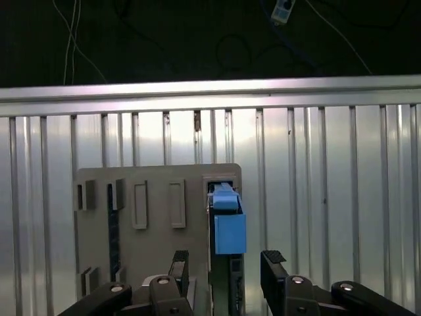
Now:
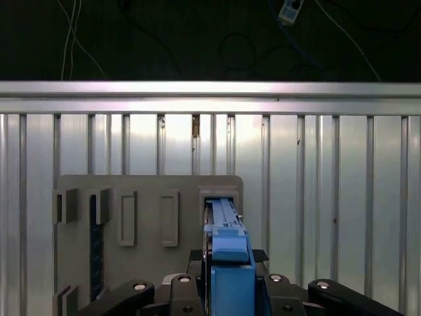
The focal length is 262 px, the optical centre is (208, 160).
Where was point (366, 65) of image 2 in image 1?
[357, 61]
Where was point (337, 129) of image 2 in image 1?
[323, 119]
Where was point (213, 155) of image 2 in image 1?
[214, 147]
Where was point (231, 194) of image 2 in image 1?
[231, 178]
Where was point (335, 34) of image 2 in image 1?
[326, 32]
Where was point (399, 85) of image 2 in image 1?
[376, 79]
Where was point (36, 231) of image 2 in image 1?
[58, 219]
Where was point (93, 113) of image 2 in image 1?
[105, 113]
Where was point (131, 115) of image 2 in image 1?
[140, 113]
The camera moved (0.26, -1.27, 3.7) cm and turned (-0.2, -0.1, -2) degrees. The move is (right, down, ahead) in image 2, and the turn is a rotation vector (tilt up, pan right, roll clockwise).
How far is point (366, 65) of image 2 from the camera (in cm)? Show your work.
Match in image 1: (357, 61)
Lens distortion: small
With the camera's turn undone = (357, 61) rotated by (0.2, 0.1, 2) degrees = (361, 65)
Parallax in x = 361 − 366 = -5 px, too small to triangulate
Depth ≈ 110.5 cm
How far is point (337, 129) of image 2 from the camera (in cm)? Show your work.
Match in image 1: (323, 119)
Lens distortion: small
With the camera's turn undone = (323, 119) rotated by (0.2, 0.1, 2) degrees = (325, 122)
Parallax in x = 325 − 337 = -12 px
Pixels from centre = 325 − 208 = 117 px
Depth = (focal length × move right − pixels from centre × move ahead) ÷ parallax = (262 × 0.26 − 117 × 3.7) ÷ (-12) = (68.12 − 432.9) ÷ (-12) = -364.78 ÷ (-12) = 30.4 cm
